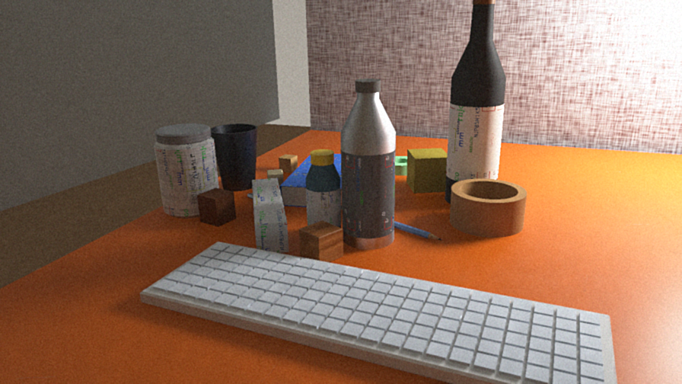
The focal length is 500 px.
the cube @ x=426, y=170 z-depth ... 802 millimeters
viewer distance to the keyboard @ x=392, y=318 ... 457 millimeters
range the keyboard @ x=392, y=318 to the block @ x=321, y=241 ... 150 millimeters
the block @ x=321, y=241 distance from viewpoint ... 577 millimeters
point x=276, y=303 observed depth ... 481 millimeters
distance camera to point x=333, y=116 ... 1265 millimeters
